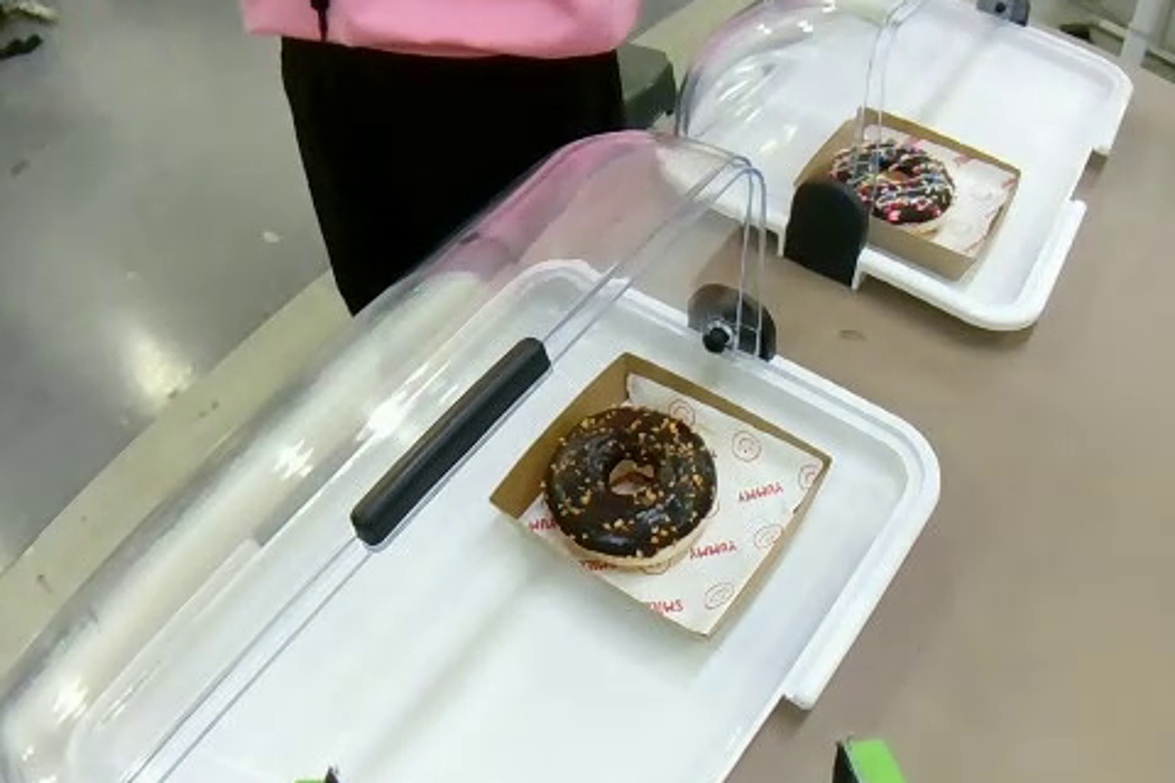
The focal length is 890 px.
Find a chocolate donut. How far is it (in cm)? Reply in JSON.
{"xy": [630, 478], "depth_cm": 48.2}
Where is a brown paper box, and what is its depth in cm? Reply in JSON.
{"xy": [914, 245], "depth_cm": 56.1}
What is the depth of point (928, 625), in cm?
45.1
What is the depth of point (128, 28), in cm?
297.4
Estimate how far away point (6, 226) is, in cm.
232.1
